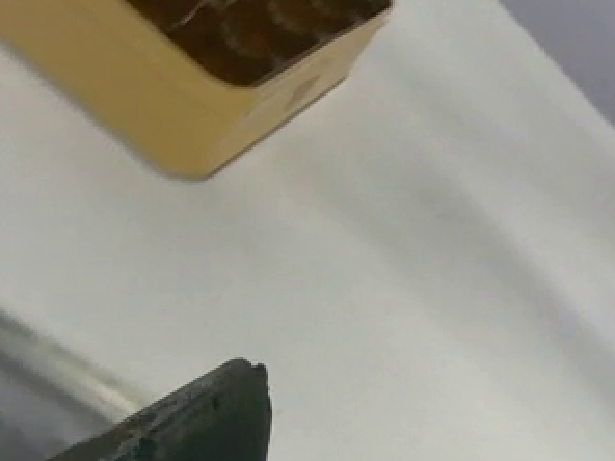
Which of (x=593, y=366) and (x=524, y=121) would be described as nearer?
(x=593, y=366)

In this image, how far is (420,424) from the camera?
400mm

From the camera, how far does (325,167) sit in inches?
19.23

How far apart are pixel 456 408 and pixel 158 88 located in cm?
19.2

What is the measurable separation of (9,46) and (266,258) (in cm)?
14.0

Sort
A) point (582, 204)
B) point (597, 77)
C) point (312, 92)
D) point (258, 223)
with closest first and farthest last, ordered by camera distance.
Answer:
point (258, 223) < point (312, 92) < point (582, 204) < point (597, 77)

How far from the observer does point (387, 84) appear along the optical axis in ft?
1.883

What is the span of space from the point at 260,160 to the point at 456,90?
20.1 centimetres

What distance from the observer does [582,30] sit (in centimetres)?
80.1

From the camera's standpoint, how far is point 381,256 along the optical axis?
1.517 feet

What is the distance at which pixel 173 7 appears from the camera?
0.438 metres

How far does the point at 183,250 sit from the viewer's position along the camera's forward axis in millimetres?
404

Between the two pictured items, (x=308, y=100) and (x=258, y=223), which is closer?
(x=258, y=223)

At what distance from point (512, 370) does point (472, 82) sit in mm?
257

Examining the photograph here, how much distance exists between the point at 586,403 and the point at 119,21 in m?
0.294

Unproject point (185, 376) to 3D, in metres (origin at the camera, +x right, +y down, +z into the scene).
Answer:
(-0.044, 0.056, 0.362)

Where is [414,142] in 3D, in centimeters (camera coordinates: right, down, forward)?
(6.6, -5.4, 54.8)

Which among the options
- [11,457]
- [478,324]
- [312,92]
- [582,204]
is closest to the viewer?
[11,457]

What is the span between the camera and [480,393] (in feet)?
1.419

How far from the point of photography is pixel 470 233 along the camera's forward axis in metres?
0.514

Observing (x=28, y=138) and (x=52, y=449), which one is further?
(x=28, y=138)

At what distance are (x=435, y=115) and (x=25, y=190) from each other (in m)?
0.275

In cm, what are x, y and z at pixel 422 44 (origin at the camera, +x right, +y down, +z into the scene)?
(8.1, -13.0, 63.1)
